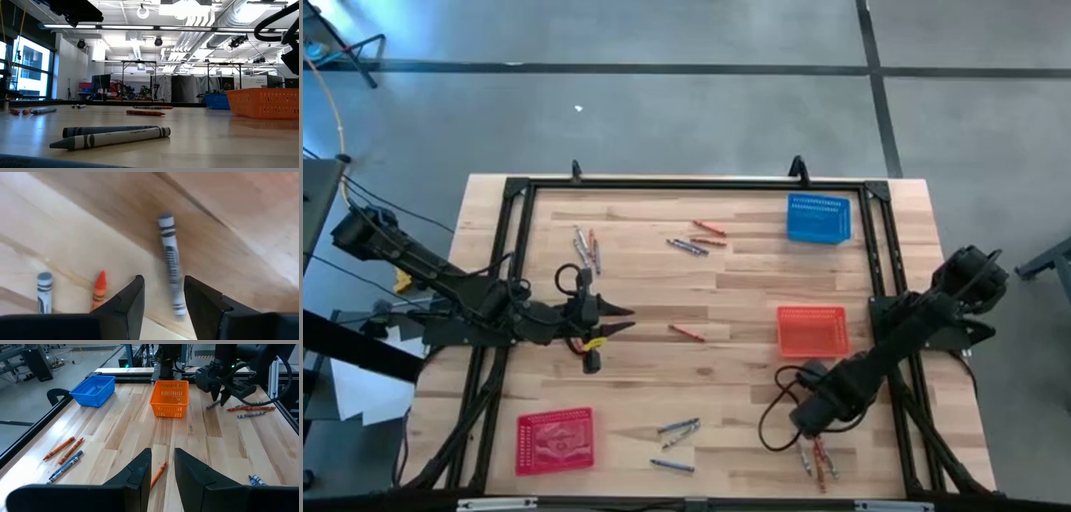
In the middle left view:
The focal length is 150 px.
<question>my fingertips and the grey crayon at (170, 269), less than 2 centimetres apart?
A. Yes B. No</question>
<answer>A</answer>
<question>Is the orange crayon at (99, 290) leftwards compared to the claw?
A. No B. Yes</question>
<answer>B</answer>
